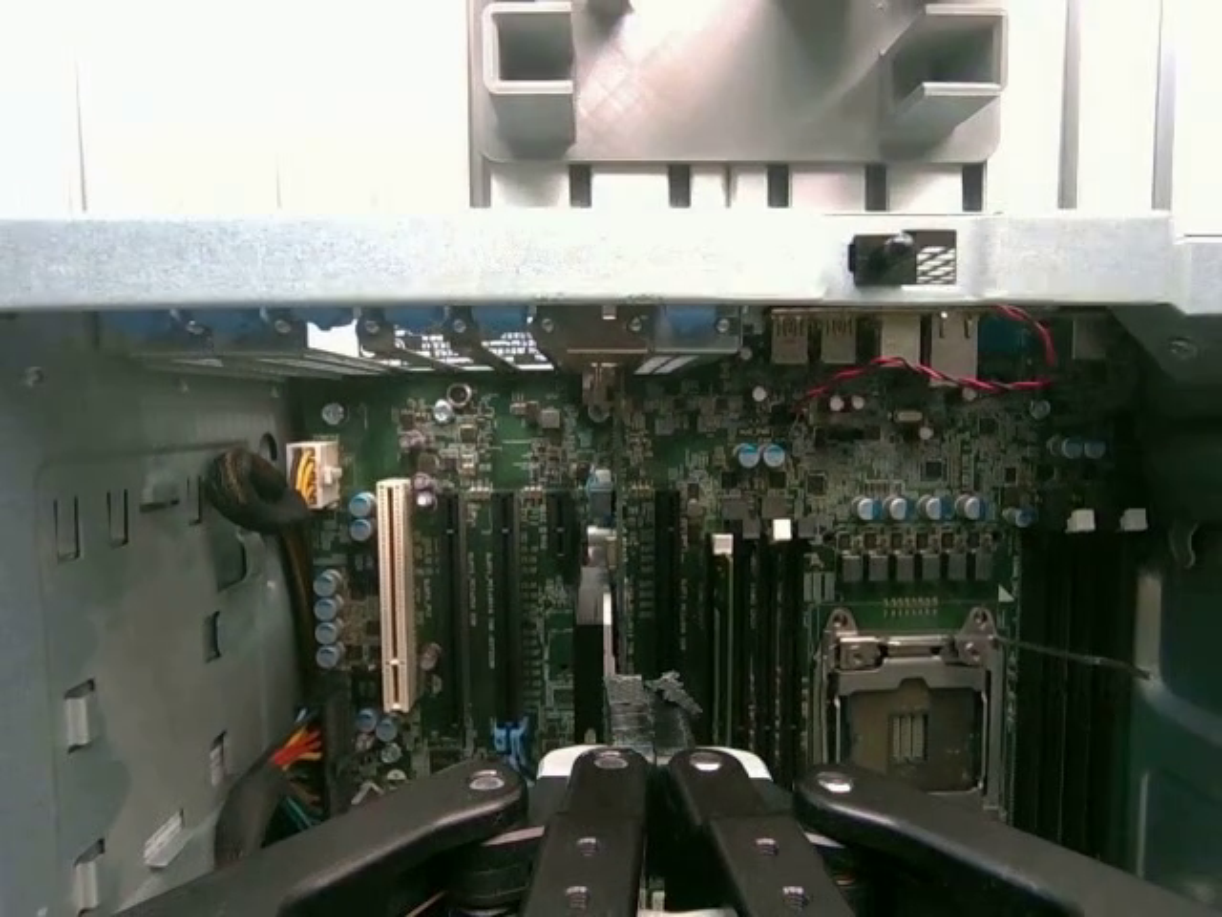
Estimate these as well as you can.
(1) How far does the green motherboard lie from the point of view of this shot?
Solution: Approximately 11.4 inches
